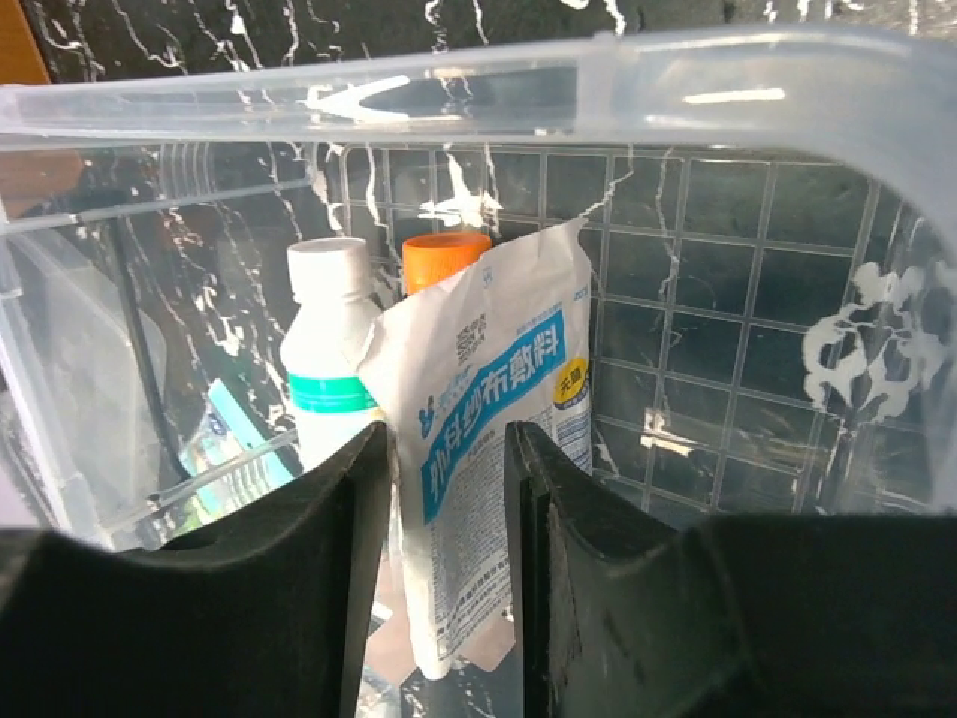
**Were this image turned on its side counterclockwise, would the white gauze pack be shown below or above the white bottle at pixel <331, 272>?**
above

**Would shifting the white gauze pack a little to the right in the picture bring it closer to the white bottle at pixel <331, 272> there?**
no

